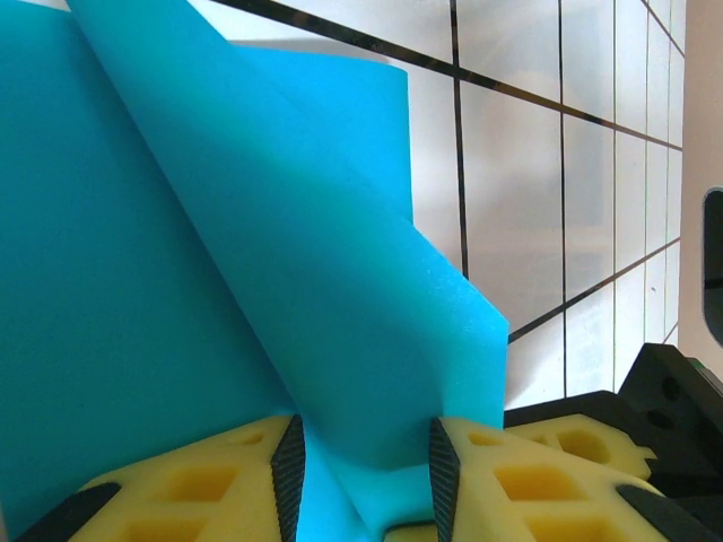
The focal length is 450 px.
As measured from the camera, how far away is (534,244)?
20.1 centimetres

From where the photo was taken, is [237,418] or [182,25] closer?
[182,25]

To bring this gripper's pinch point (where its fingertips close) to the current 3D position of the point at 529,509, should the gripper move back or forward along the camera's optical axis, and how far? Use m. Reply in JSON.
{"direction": "back", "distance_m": 0.036}

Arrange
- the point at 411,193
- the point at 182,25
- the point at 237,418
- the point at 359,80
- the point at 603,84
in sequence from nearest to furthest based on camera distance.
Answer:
the point at 182,25 → the point at 237,418 → the point at 359,80 → the point at 411,193 → the point at 603,84

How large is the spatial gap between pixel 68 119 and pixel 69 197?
12 mm

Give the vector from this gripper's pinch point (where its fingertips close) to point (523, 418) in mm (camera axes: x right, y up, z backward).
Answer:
(43, -5, -27)

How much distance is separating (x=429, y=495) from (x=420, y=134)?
9.8cm

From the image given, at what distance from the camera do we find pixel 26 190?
2.48 inches

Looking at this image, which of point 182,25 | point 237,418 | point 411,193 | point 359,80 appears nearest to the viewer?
point 182,25

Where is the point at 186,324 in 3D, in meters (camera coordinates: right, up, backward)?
(-0.030, -0.009, -0.079)

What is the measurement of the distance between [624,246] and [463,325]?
29.2cm

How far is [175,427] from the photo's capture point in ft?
0.26

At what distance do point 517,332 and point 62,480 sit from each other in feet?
0.55

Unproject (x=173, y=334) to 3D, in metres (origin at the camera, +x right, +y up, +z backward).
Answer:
(-0.032, -0.011, -0.077)

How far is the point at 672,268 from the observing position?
1.593 feet

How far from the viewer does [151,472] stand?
0.218 feet

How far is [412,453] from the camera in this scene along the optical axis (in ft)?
0.32

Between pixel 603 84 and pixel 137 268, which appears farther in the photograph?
pixel 603 84

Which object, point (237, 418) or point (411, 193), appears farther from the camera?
point (411, 193)

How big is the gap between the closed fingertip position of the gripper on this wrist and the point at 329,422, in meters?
0.008

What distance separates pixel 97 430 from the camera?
0.07 meters

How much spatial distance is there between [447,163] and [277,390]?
0.304 feet

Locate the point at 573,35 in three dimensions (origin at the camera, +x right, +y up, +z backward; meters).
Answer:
(0.110, 0.122, -0.227)

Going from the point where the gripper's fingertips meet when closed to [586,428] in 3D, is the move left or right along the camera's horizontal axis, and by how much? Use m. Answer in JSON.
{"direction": "right", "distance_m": 0.057}

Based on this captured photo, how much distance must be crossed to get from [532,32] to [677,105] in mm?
390

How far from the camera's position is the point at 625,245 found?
1.063 ft

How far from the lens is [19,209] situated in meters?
0.06
